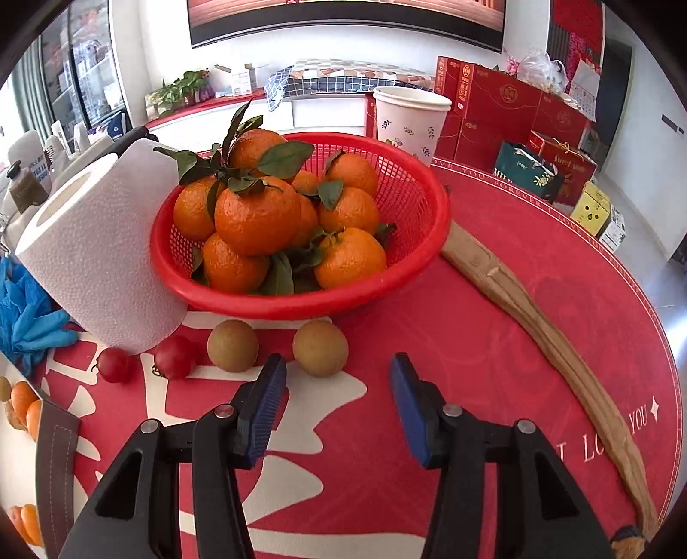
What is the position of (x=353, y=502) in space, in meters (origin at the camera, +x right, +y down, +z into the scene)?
(0.007, 0.089, 0.087)

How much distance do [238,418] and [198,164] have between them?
124 mm

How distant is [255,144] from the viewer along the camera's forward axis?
0.113 meters

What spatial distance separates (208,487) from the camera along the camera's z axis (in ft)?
0.144

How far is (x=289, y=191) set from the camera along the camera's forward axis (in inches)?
4.21

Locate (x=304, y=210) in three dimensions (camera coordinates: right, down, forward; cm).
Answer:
(-1.7, -4.4, 13.4)

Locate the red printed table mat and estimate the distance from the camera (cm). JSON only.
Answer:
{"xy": [472, 366], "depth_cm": 12.3}

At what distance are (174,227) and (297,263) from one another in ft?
0.253

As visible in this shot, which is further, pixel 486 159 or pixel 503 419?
pixel 486 159

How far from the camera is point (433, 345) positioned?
0.431 feet

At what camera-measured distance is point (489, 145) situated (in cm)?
95.3

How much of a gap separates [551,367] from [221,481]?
0.573ft

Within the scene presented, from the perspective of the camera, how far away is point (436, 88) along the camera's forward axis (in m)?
0.957

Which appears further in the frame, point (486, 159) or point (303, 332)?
point (486, 159)

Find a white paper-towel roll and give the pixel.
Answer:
(95, 254)

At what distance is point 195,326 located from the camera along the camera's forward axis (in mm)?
139

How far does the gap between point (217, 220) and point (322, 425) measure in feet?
0.338

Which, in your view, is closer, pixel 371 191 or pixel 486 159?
pixel 371 191

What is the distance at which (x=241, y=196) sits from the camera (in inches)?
3.89
